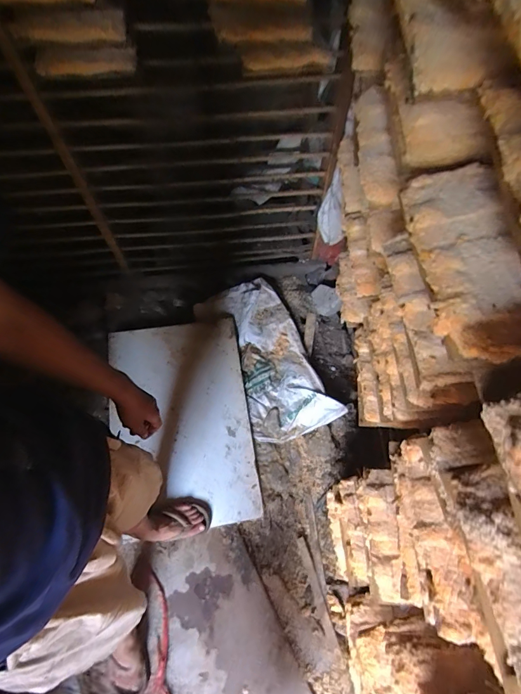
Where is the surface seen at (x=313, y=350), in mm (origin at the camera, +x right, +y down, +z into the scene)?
(233, 20, 1564)

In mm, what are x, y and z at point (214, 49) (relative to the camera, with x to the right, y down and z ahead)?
(-112, -726, 893)

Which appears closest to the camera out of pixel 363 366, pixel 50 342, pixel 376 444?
pixel 50 342

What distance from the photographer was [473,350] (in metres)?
0.316

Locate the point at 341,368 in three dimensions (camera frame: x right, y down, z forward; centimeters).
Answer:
(35.2, 9.6, 153.2)

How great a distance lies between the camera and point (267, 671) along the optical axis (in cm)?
102.7

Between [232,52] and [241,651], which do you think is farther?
[241,651]

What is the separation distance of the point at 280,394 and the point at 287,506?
0.407m

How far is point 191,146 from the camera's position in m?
1.228

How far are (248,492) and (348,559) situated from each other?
18.80 inches

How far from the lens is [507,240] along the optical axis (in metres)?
0.339

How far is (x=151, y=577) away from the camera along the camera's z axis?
3.749ft

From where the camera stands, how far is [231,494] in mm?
1240

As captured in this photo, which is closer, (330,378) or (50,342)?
(50,342)

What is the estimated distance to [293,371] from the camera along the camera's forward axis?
1451 millimetres

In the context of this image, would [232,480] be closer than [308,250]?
Yes

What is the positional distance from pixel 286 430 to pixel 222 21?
119.8 cm

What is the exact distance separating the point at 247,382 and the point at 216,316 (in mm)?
322

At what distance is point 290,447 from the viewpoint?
52.92 inches

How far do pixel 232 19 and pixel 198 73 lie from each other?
22.6 cm

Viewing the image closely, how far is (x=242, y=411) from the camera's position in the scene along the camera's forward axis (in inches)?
53.09

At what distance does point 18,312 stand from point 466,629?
0.592 meters

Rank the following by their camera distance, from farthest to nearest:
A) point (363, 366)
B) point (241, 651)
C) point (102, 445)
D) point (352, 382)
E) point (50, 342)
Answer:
point (352, 382) > point (241, 651) > point (363, 366) > point (102, 445) > point (50, 342)
